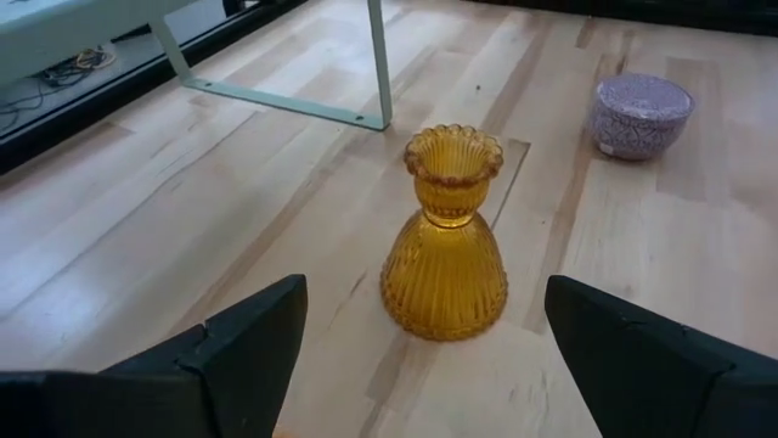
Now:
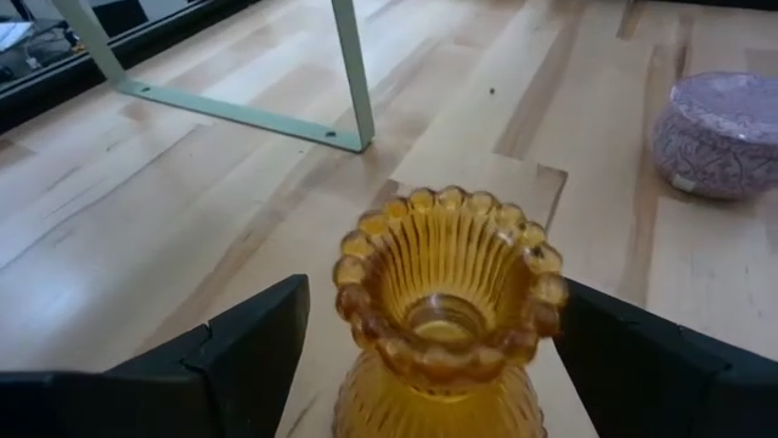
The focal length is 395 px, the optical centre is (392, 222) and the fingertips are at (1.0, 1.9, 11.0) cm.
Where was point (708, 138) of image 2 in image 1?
[616, 116]
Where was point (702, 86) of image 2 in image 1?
[617, 83]
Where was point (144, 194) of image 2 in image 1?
[221, 162]
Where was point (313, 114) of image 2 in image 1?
[344, 103]
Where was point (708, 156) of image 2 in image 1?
[618, 129]
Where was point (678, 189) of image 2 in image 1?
[604, 153]
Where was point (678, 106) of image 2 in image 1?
[601, 96]
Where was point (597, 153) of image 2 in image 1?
[552, 131]
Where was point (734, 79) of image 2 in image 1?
[639, 78]
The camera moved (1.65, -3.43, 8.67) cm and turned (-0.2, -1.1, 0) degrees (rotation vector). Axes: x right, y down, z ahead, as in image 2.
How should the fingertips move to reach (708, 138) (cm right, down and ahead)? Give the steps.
Same point in image 1: (616, 116)
Lens distortion: small
Corrected for the turn = (616, 116) rotated by (0.2, 1.1, 0) degrees = (626, 113)
Disparity in x = 626 - 708 = -82 px
Pixels from centre = 626 - 392 = 234 px
Depth = (focal length * move right - pixels from centre * move ahead) / disparity = (395 * 1.65 - 234 * 8.67) / (-82) = (651.75 - 2028.78) / (-82) = -1377.03 / (-82) = 16.8 cm
Right of the camera ~ 13.6 cm
Down from the camera ~ -3.7 cm
From the fingertips = (right, down, depth) - fingertips = (13.6, -3.7, 16.8) - (1.0, 1.9, 11.0) = (12.6, -5.6, 5.8) cm
Between the fingers? no
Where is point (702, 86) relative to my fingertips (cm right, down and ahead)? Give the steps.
Same point in image 1: (617, 83)
Lens distortion: small
Corrected for the turn = (617, 83) rotated by (0.2, 1.1, 0) degrees = (627, 80)
Disparity in x = 627 - 702 = -75 px
Pixels from centre = 627 - 392 = 235 px
Depth = (focal length * move right - pixels from centre * move ahead) / disparity = (395 * 1.65 - 235 * 8.67) / (-75) = (651.75 - 2037.45) / (-75) = -1385.7 / (-75) = 18.5 cm
Right of the camera ~ 14.7 cm
Down from the camera ~ -6.5 cm
From the fingertips = (right, down, depth) - fingertips = (14.7, -6.5, 18.5) - (1.0, 1.9, 11.0) = (13.7, -8.4, 7.5) cm
Between the fingers? no
